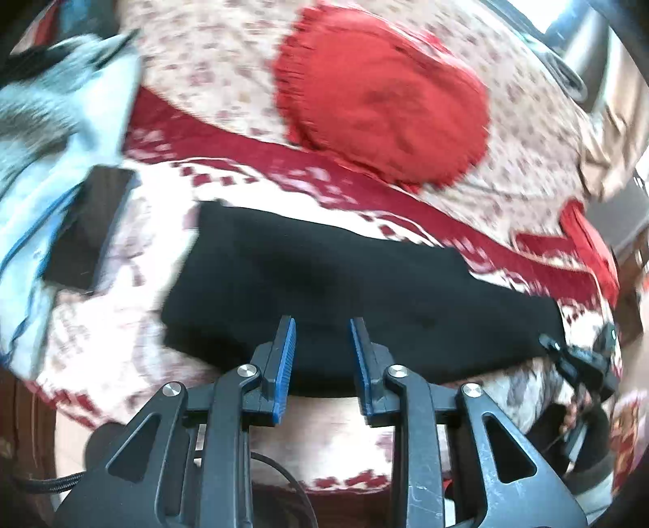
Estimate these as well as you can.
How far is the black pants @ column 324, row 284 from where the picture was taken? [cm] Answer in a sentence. The distance from the camera to the black pants @ column 324, row 284 comes out to 17.7 centimeters.
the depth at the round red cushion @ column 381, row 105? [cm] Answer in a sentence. From where the picture was taken, the round red cushion @ column 381, row 105 is about 33.0 centimeters away.
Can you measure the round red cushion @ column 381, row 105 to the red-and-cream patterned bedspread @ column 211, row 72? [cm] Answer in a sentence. The round red cushion @ column 381, row 105 and the red-and-cream patterned bedspread @ column 211, row 72 are 34.8 centimeters apart.
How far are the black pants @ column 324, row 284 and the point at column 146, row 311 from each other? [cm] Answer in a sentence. Taking depth into account, the black pants @ column 324, row 284 and the point at column 146, row 311 are 14.6 centimeters apart.
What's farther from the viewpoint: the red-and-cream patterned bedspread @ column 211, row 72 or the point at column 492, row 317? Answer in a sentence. Of the red-and-cream patterned bedspread @ column 211, row 72 and the point at column 492, row 317, the camera is farther from the red-and-cream patterned bedspread @ column 211, row 72.
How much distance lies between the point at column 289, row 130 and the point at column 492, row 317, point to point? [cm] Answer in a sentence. The distance of the point at column 289, row 130 from the point at column 492, row 317 is about 44.4 centimeters.
